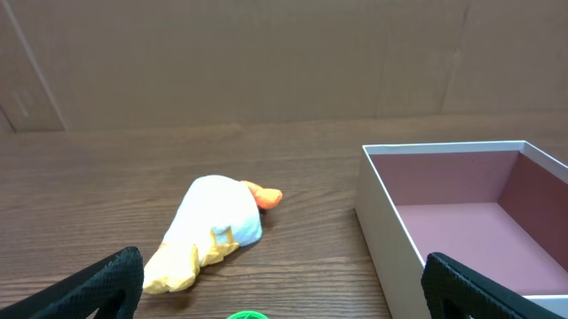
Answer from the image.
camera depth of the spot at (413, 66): 57.4 centimetres.
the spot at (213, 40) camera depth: 52.4 centimetres.
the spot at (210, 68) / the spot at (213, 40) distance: 5.2 centimetres.
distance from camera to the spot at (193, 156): 49.9 centimetres.
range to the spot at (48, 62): 52.7 centimetres.
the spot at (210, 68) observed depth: 55.1 centimetres.
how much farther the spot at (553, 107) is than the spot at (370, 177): 33.5 centimetres.
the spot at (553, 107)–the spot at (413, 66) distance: 35.5 centimetres.
